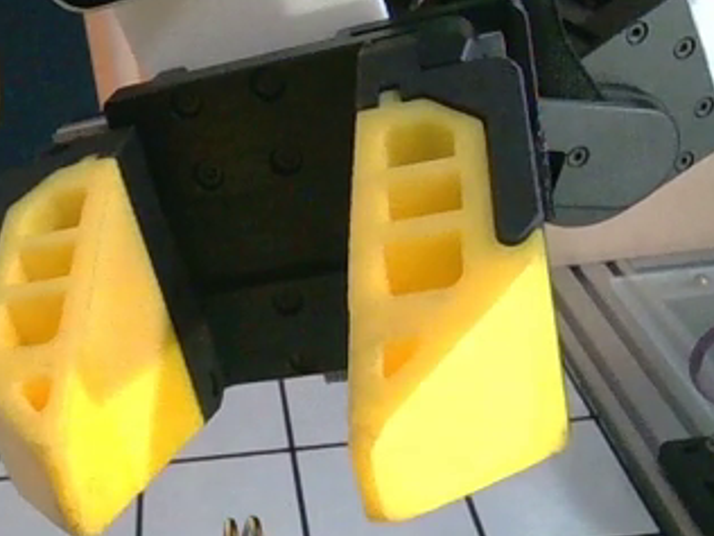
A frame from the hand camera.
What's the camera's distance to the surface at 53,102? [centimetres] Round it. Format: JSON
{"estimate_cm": 62}
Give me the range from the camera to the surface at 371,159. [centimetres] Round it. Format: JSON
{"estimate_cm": 14}
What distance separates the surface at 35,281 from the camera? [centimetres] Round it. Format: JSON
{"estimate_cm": 13}
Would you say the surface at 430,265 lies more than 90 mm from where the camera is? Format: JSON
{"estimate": true}
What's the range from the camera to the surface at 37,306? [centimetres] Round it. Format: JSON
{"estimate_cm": 13}
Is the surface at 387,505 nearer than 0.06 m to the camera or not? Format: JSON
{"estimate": false}
